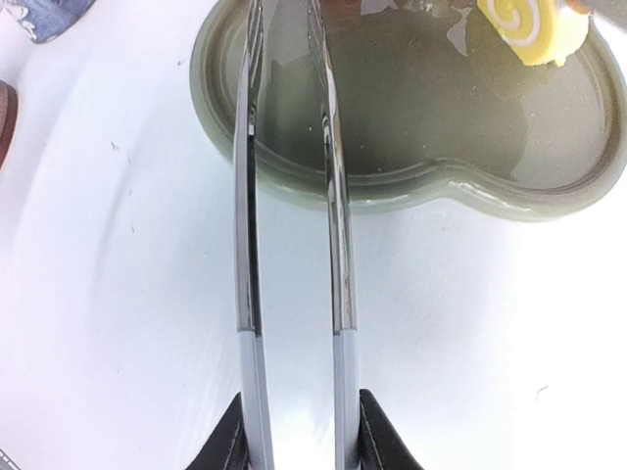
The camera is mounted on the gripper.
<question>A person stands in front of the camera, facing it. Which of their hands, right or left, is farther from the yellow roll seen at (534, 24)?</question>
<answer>right</answer>
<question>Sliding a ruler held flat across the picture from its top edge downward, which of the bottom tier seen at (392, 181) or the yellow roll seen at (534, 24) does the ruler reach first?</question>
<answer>the yellow roll</answer>
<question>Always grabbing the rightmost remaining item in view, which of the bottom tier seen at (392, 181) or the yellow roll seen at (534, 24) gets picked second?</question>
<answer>the bottom tier</answer>
